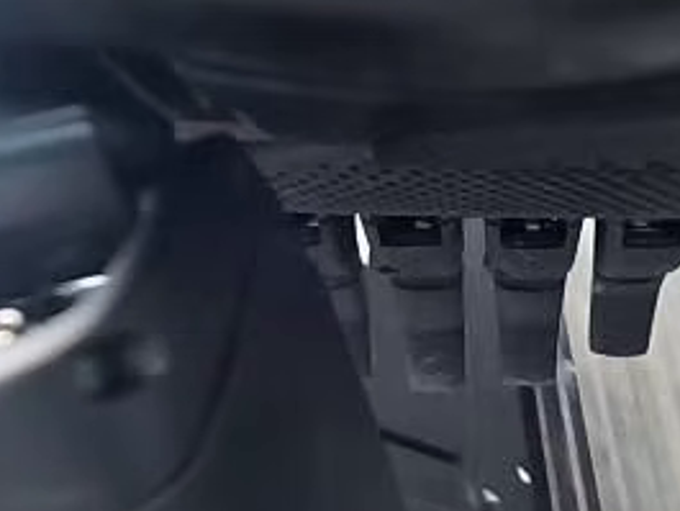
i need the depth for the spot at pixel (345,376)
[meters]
0.063 m, roughly.
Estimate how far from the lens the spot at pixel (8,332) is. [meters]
Looks like 0.051 m.
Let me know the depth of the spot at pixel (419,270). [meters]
0.145 m, roughly.
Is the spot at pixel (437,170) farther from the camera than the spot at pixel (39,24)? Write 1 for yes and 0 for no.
1
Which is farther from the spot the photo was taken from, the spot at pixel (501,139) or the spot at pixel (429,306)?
The spot at pixel (429,306).
